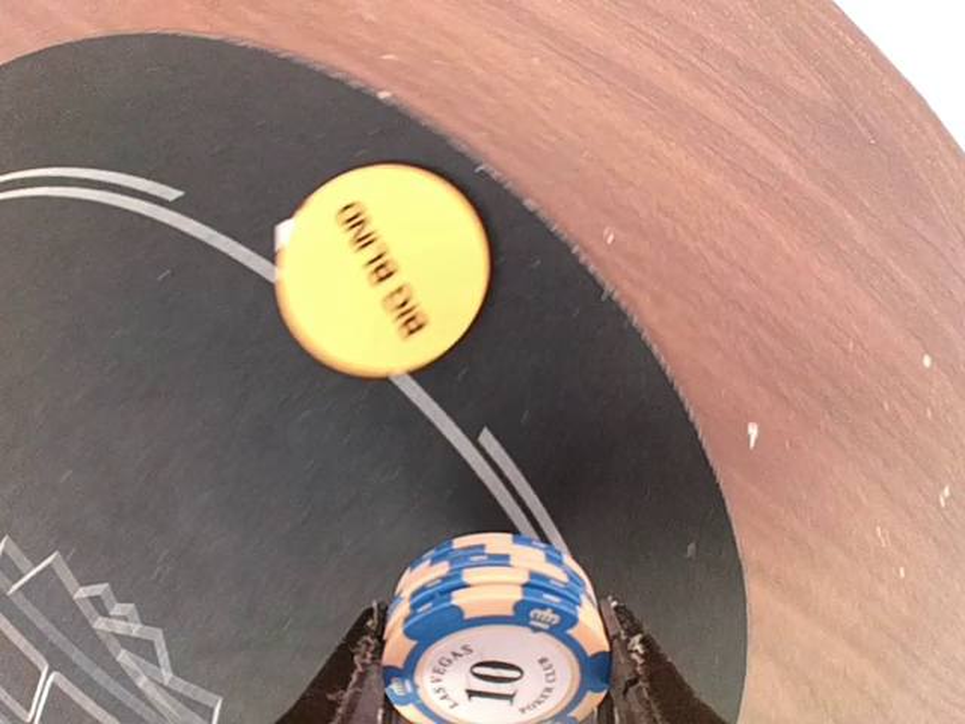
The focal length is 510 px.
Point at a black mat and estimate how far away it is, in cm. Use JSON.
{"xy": [181, 498], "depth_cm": 11.6}
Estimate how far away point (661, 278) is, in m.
0.128
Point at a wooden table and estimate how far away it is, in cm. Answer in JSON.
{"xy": [845, 302], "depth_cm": 13.4}
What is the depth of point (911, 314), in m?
0.138
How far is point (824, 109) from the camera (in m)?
0.132
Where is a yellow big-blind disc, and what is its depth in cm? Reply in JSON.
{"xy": [383, 269], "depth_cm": 11.5}
